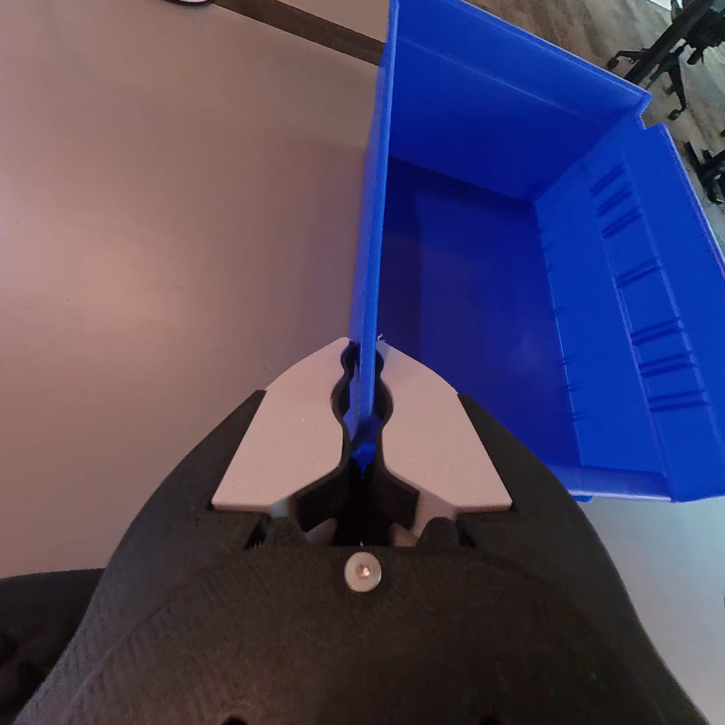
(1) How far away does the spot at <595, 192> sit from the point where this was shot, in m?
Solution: 0.254 meters from the camera.
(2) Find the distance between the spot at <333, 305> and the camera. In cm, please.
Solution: Maybe 21.5 centimeters.
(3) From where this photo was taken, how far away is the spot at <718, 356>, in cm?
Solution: Depth: 17.0 centimeters.
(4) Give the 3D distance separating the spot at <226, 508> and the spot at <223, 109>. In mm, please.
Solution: About 310 millimeters, straight-line.
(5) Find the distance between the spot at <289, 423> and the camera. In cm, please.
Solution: Depth: 8.4 centimeters.
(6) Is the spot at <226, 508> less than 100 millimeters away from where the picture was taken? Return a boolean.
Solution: True
